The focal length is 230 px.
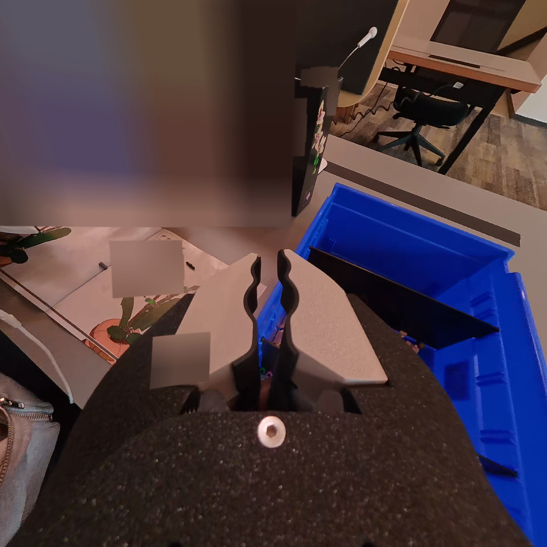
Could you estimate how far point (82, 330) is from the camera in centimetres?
25.8

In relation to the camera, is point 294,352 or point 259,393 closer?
point 294,352

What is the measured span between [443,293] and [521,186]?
8.883 ft

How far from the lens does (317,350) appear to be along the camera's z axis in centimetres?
7.1

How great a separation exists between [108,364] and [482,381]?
0.367m

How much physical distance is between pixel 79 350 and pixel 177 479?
28.2 cm

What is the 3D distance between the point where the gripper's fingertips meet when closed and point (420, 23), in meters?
4.973

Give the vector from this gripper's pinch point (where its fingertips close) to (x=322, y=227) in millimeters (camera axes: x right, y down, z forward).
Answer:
(62, -47, 144)

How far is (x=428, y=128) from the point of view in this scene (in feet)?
8.727

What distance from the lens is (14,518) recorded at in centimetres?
22.7

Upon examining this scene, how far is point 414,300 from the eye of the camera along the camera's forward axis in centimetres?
24.8

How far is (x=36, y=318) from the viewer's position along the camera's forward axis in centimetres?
26.2

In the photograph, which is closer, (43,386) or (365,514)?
(365,514)

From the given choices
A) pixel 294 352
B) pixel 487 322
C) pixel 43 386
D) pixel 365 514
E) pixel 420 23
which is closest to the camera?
pixel 365 514

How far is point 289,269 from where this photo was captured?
11.0cm

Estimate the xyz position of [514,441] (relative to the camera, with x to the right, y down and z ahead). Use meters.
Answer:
(0.175, 0.122, 0.167)

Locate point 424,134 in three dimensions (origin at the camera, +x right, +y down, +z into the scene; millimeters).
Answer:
(1671, -1542, 2542)

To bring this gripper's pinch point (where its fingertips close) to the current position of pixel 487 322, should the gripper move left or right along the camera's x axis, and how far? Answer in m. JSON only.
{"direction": "right", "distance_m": 0.210}

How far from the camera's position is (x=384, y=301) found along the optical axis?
269 mm

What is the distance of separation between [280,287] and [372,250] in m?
0.202

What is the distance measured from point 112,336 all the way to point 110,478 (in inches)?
10.42

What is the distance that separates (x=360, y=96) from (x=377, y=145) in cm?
223.7

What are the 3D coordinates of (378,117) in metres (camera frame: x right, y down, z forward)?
(1.210, -1.796, 2.638)

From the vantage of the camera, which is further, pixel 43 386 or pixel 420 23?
pixel 420 23

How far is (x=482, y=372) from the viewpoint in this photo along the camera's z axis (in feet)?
0.706

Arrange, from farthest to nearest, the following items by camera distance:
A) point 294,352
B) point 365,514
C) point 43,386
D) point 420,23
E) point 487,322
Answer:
point 420,23 > point 43,386 > point 487,322 > point 294,352 > point 365,514

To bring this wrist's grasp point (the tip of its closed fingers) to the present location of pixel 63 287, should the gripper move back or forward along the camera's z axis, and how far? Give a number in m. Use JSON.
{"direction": "forward", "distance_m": 0.143}
